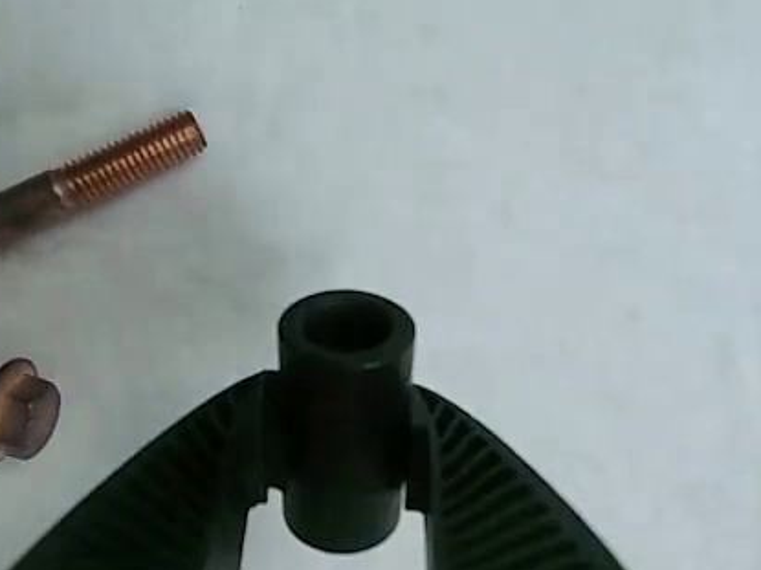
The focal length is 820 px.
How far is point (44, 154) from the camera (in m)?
0.168
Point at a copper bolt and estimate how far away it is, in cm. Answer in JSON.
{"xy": [24, 206], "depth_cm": 15.9}
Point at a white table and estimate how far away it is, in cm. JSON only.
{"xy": [648, 125], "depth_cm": 17.1}
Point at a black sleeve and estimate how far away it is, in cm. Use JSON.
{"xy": [349, 369], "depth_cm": 11.6}
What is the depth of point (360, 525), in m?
0.132
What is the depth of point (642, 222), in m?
0.171
